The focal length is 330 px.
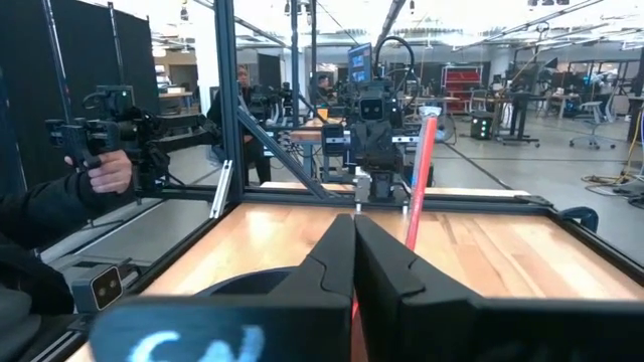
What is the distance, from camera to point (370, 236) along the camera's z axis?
8.5cm

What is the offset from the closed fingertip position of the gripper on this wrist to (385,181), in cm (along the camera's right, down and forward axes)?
(13.7, -0.9, 62.6)

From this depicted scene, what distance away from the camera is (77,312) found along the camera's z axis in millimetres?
389

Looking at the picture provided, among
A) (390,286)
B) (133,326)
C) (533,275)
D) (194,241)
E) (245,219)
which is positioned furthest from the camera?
(245,219)

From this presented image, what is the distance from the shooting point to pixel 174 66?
391.2 cm

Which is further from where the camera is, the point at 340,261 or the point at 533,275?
the point at 533,275

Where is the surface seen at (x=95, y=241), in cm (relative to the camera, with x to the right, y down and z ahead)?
(-142.5, 40.8, 203.6)

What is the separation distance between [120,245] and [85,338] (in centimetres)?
189.4

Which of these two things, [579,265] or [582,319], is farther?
[579,265]

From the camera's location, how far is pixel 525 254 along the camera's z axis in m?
0.552

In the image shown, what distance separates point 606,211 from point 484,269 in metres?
2.962

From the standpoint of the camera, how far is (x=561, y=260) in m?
0.530

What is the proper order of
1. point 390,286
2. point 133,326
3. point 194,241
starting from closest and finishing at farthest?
point 133,326 < point 390,286 < point 194,241

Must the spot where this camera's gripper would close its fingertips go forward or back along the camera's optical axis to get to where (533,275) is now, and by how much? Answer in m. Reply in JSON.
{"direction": "forward", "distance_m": 0.384}

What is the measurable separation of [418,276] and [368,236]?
0.071 ft

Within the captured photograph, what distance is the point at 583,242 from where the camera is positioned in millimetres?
587

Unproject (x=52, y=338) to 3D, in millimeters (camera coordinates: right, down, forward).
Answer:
(-307, 185, 370)

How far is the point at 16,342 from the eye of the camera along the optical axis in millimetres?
368

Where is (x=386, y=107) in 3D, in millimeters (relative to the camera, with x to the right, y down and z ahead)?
(123, -130, 601)

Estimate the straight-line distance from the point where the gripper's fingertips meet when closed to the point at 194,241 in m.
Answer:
0.554

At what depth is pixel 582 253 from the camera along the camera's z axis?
0.553 metres

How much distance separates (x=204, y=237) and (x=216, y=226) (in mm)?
53

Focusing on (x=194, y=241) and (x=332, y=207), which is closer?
(x=194, y=241)

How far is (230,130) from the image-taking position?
74.0 cm

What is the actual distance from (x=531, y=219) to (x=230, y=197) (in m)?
0.677

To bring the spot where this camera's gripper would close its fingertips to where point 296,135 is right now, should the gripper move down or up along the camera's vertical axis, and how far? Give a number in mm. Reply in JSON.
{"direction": "up", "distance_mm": 253}

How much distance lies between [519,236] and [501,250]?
8.2 centimetres
